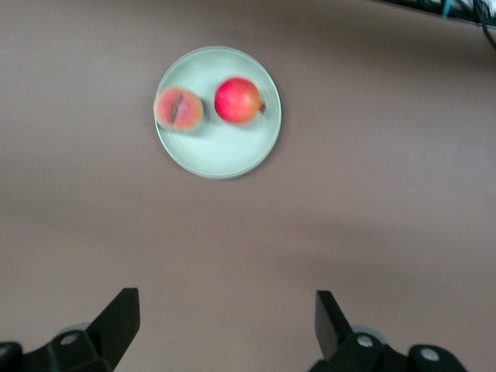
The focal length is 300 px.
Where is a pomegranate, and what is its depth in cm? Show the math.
Location: (238, 104)
Edges: (226, 79), (248, 122)
Apparent size = √((248 − 226)² + (122 − 79)²) = 48 px
True size ≈ 7.6 cm
Distance from the camera = focal length × true size / apparent size = 300 × 7.6 / 48 = 47.5 cm
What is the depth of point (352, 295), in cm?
59.3
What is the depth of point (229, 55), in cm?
52.9
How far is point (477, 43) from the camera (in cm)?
53.6
